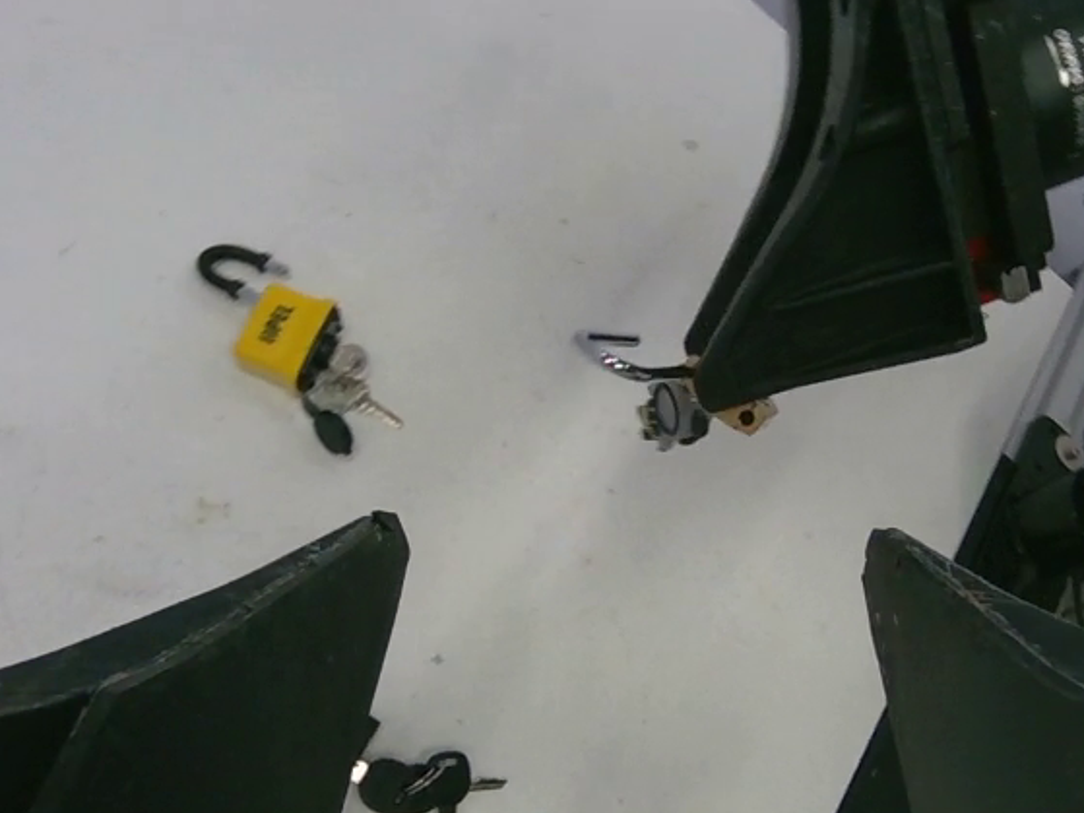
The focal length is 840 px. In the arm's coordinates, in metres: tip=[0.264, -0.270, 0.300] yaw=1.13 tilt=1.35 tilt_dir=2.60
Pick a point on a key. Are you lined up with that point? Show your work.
Key: at (340, 394)
Spot straight below the gripper: (401, 724)
Error right in the picture ≈ -0.054 m
Error up in the picture ≈ 0.158 m
Picture right, in the arm's axes = (cos(yaw), sin(yaw)) = (cos(1.13), sin(1.13)) = (0.427, 0.904)
Picture up, in the arm's axes = (-sin(yaw), cos(yaw)) = (-0.904, 0.427)
Move = error right · picture right + error up · picture up = -0.054 · (0.427, 0.904) + 0.158 · (-0.904, 0.427) = (-0.166, 0.019) m
Goal = tip + move = (0.264, -0.270) + (-0.166, 0.019) = (0.098, -0.251) m
Length of the move = √((-0.166)² + 0.019²) = 0.167 m
Lined up (within 0.02 m)? 0.167 ≥ 0.02, so no
